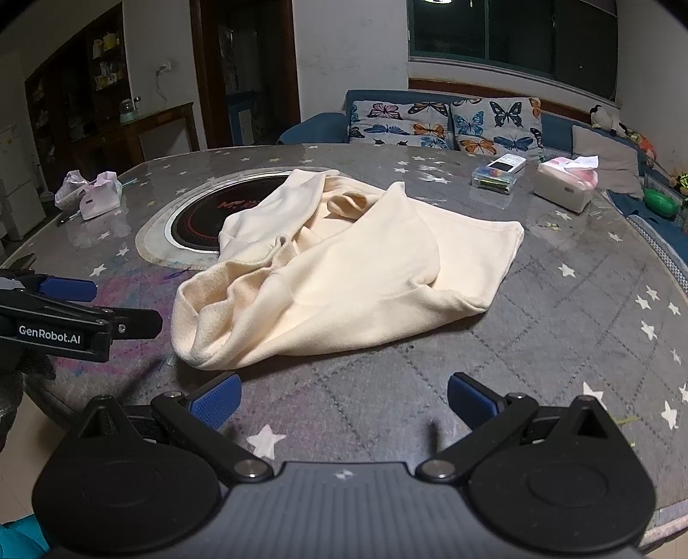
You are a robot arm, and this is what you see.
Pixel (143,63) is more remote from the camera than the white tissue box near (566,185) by 144.1cm.
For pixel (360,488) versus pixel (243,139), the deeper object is pixel (243,139).
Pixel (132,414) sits 7.6cm from the camera.
